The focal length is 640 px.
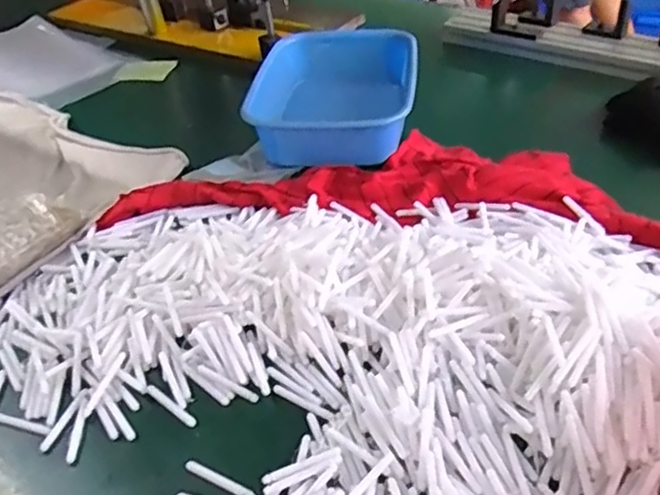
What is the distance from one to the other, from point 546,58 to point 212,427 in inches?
29.30

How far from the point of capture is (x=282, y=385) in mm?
521

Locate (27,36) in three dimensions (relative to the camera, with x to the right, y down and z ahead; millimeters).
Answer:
(-558, -389, 1189)

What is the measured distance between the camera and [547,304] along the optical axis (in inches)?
20.36

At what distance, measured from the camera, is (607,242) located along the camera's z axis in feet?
1.962

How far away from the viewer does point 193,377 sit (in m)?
0.530

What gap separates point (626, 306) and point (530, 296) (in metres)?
0.074

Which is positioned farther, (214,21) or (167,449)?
(214,21)

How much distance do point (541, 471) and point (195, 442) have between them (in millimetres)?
253

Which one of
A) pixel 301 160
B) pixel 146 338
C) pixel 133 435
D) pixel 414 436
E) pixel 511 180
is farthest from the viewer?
pixel 301 160

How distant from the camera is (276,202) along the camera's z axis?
2.284ft

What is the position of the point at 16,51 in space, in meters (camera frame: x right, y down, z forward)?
(-0.557, -0.348, 1.146)

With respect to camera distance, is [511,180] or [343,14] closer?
[511,180]

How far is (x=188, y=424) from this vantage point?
0.500 meters

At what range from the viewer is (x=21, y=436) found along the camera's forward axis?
0.502 meters

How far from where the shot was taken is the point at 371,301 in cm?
55.1

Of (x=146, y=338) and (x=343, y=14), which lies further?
(x=343, y=14)

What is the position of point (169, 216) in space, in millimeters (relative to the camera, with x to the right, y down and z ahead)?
(-177, -34, 705)

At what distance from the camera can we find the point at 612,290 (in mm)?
519

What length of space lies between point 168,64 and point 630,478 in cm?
89.7

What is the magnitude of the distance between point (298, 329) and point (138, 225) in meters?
0.254

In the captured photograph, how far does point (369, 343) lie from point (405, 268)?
75mm

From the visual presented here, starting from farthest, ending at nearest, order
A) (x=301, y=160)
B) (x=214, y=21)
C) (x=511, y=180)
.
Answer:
(x=214, y=21) > (x=301, y=160) > (x=511, y=180)
